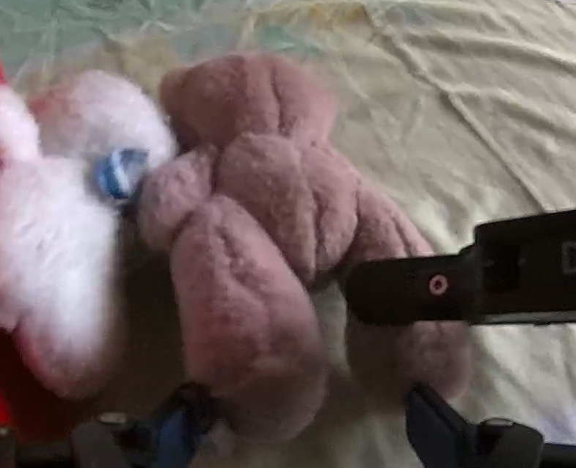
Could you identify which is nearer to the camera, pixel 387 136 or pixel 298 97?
pixel 298 97

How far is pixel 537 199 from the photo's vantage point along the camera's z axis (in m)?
0.226

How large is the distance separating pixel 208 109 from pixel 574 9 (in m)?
0.293

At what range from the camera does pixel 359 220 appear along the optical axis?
173mm

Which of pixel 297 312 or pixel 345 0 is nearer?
pixel 297 312

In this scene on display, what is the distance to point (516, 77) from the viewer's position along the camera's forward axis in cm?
27.8

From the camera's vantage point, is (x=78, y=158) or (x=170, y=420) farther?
(x=78, y=158)

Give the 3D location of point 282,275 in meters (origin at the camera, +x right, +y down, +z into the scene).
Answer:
(-0.002, 0.012, 0.152)

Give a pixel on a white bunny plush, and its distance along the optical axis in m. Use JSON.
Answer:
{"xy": [51, 230], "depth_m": 0.136}

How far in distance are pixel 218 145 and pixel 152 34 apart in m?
0.174

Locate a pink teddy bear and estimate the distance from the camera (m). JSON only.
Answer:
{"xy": [264, 230], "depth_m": 0.164}

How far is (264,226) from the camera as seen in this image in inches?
6.46

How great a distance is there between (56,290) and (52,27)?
0.916 feet

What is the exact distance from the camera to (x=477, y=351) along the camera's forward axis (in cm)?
18.4

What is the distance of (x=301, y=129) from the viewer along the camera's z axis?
19.3cm

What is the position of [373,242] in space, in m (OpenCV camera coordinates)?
(0.027, 0.003, 0.171)

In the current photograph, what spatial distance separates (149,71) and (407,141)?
0.492 ft

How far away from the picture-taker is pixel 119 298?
0.512 ft

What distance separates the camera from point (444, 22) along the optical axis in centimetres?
31.1
